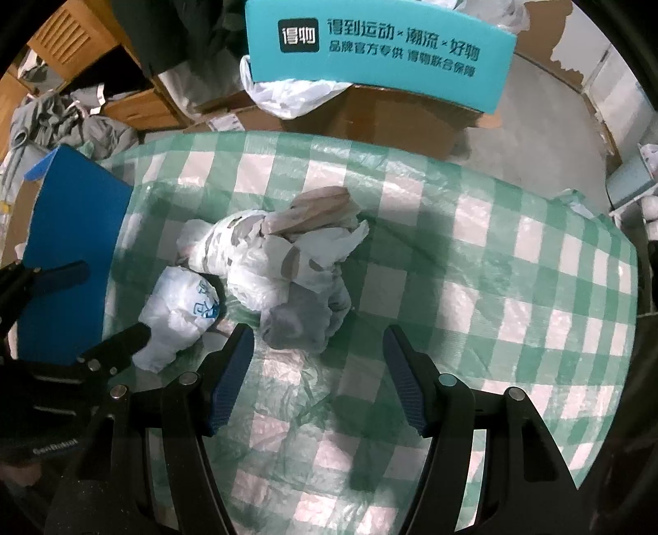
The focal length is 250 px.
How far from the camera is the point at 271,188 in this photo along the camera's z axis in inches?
7.56

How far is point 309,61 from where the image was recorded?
24.8 cm

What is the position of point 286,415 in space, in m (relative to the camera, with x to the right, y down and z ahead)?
(-0.025, 0.116, 0.172)

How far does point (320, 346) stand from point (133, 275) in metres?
0.182

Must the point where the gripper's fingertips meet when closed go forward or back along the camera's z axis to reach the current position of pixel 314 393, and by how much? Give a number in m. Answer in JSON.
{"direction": "forward", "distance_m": 0.044}

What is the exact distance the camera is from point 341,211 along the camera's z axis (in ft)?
0.391

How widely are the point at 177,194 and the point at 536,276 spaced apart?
1.061ft

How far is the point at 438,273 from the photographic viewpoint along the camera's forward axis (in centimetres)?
17.3

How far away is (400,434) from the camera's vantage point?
0.160 m

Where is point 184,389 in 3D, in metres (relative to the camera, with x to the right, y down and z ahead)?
(-0.043, 0.039, 0.066)

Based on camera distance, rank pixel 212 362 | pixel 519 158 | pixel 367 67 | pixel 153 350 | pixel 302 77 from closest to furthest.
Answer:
pixel 212 362 → pixel 153 350 → pixel 367 67 → pixel 302 77 → pixel 519 158

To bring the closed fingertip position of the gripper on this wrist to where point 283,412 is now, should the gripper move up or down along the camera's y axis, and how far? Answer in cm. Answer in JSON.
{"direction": "down", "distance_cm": 7.7}

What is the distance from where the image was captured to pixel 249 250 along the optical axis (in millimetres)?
130

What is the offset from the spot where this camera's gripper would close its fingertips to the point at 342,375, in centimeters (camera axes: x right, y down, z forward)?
(1.7, 4.4, 4.5)

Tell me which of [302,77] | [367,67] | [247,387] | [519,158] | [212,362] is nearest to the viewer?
[212,362]

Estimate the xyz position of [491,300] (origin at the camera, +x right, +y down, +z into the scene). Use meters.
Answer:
(0.135, 0.027, 0.164)

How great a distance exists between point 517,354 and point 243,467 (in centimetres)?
25.2

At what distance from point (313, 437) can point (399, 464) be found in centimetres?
7.6

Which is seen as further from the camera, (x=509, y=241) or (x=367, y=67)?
(x=367, y=67)

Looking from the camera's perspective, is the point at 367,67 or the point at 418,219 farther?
the point at 367,67

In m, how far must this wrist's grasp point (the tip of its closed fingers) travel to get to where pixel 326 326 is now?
0.016

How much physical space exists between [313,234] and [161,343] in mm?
136

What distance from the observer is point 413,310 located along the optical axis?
0.175 metres

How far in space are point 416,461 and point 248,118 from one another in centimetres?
65.3

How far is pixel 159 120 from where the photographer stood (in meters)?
0.622

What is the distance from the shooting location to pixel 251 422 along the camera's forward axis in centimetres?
17.2
